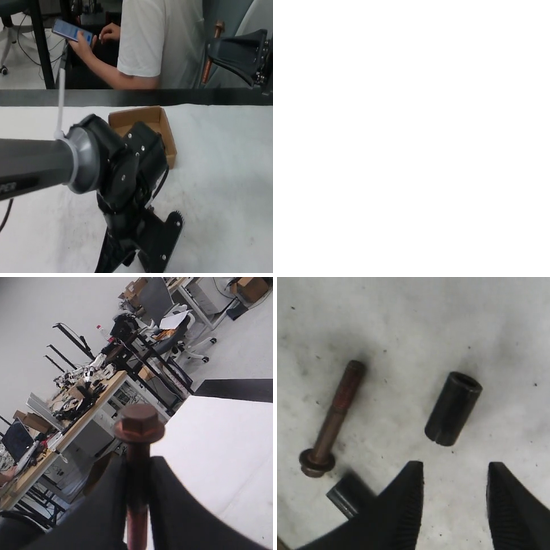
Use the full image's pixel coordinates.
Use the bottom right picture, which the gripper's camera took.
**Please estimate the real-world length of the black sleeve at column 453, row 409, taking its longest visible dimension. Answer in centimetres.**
4 centimeters.

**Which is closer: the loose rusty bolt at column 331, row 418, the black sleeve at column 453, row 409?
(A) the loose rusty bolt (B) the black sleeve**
B

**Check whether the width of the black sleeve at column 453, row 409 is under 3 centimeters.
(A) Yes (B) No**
A

